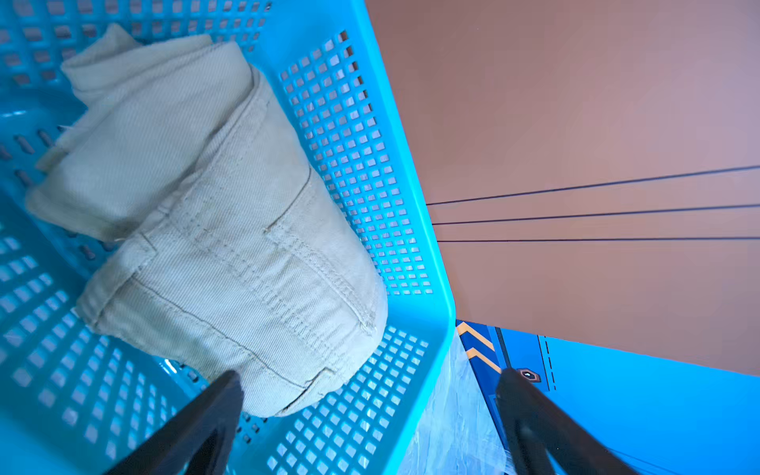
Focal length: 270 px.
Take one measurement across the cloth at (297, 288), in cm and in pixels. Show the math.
Physical size ≈ 18.9 cm
Edge pixels: (168, 194), (376, 346)
Size in pixels = √((376 - 168)² + (346 - 194)²) = 258 px
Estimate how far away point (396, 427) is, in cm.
22.9
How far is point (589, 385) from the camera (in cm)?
49.1
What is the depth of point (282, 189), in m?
0.16
